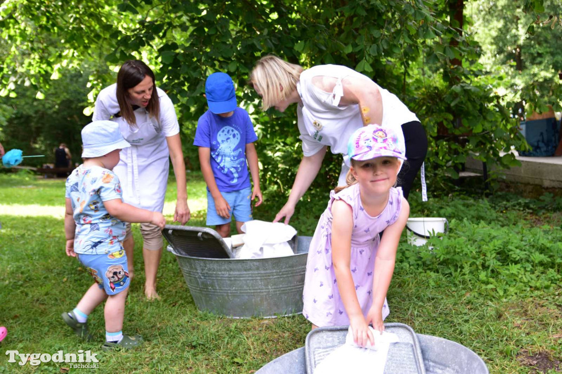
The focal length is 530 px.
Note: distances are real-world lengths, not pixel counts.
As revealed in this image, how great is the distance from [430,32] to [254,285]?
7.87 ft

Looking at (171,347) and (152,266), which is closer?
(171,347)

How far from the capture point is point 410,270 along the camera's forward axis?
377cm

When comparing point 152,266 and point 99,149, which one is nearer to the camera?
point 99,149

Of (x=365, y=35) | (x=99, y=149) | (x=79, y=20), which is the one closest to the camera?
(x=99, y=149)

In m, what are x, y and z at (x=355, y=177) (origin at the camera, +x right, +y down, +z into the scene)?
(0.32, -0.04, 2.29)

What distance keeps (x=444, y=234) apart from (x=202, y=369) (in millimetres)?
2450

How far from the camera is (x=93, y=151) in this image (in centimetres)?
274

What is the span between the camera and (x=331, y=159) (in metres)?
6.82

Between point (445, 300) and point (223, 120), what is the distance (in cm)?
192

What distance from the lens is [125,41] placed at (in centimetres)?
481

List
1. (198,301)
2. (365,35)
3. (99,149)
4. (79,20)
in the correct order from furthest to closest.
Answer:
(79,20) → (365,35) → (198,301) → (99,149)

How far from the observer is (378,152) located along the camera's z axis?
2047 mm

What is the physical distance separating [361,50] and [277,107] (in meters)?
1.83

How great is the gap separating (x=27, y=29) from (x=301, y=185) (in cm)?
599

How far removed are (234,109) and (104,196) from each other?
1209mm

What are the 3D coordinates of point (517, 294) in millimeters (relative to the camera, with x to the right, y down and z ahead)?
(1493, 681, 3344)

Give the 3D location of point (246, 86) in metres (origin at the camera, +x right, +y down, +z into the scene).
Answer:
(-0.34, -0.98, 5.14)

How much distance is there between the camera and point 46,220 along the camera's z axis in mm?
8094

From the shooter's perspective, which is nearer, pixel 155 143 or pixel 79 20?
pixel 155 143

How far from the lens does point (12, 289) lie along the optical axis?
13.4 feet

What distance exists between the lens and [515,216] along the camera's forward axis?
5.78 meters

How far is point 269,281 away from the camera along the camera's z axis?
10.3ft
